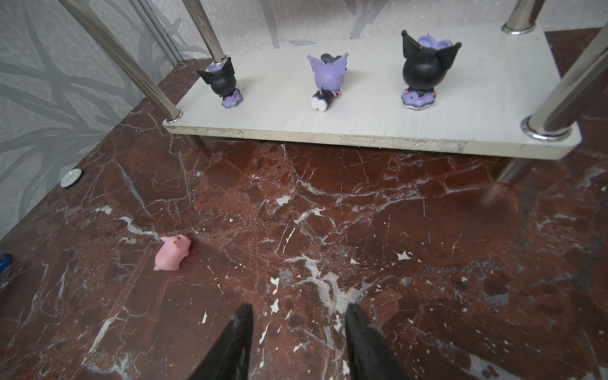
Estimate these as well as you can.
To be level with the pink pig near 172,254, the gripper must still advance 14.4 cm.
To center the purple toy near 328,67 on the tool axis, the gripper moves 3.4 cm to the right and 9.7 cm up.
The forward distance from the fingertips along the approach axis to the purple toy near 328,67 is 22.1 cm.
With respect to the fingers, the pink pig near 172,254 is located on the left.
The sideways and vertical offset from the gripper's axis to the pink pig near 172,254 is 15.8 cm to the left and 9.7 cm down.
